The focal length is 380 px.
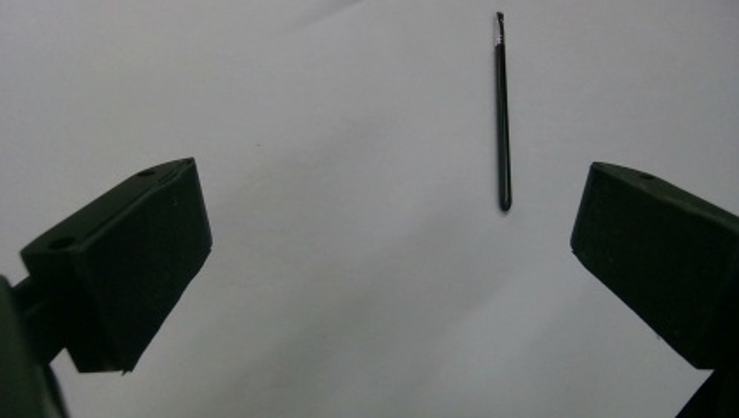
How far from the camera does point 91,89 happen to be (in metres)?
0.211

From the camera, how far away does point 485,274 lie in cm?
16.3

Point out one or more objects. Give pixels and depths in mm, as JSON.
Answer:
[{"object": "silver ferrule", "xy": [501, 37], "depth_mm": 238}]

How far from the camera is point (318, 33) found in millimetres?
237

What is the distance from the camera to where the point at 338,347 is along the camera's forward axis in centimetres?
14.7

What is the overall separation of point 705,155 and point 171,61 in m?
0.301

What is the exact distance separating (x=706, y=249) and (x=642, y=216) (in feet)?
0.042

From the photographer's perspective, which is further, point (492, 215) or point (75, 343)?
point (492, 215)

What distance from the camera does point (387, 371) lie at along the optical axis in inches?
5.62

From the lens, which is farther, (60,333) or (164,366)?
(164,366)

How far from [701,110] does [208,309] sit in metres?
0.279

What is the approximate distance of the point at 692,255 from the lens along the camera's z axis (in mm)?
64

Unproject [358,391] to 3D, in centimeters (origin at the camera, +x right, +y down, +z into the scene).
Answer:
(-0.4, 6.8, 13.9)

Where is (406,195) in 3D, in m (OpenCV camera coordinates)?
(0.019, -0.006, 0.181)

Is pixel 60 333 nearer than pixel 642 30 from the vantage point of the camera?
Yes

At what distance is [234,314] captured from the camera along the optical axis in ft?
0.498

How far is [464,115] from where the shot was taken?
20.6cm

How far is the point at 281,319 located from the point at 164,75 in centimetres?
16.1
